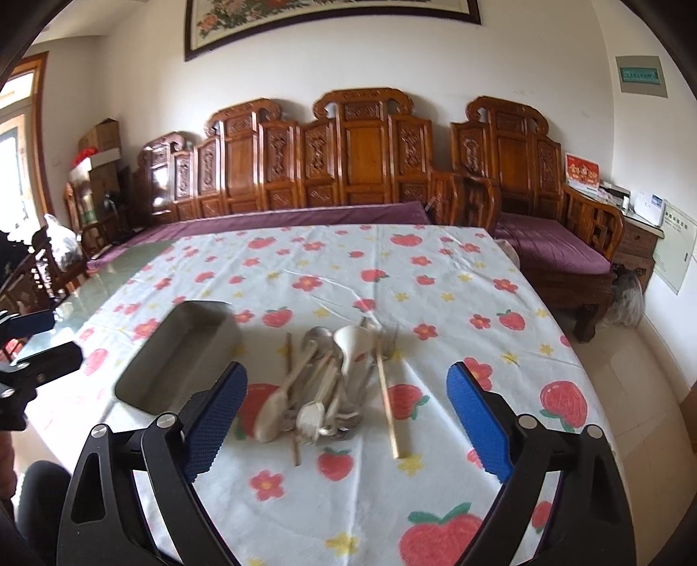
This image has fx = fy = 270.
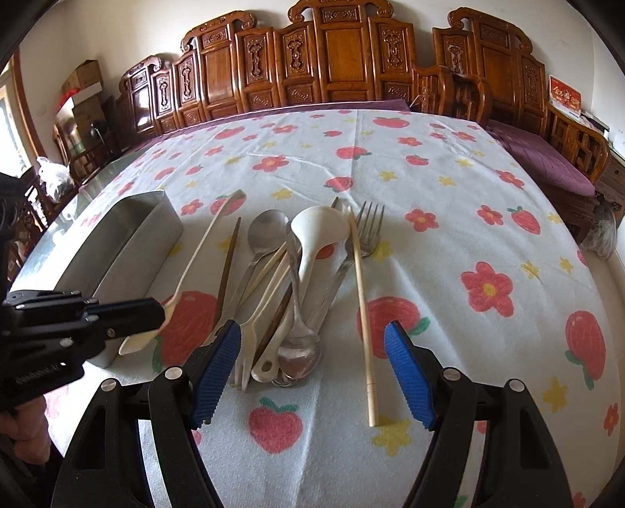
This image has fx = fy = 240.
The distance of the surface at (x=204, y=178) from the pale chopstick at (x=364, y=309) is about 336 mm.
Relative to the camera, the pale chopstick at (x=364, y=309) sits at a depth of 169 mm.
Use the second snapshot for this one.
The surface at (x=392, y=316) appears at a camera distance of 168 mm.
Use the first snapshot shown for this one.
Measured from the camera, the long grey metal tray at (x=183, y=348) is 365 mm away.
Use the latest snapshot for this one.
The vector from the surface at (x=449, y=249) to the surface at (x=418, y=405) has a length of 174 mm.
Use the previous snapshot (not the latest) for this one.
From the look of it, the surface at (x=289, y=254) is 618 mm from the camera.
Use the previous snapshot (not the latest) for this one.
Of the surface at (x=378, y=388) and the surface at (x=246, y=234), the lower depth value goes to the surface at (x=378, y=388).
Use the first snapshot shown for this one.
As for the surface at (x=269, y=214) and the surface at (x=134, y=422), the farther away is the surface at (x=269, y=214).
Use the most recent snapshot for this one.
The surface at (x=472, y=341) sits 141 mm from the camera.
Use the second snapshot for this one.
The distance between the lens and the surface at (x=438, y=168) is 304 mm.
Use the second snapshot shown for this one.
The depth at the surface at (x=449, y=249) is 203 mm.
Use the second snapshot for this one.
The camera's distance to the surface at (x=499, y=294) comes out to 162 mm.
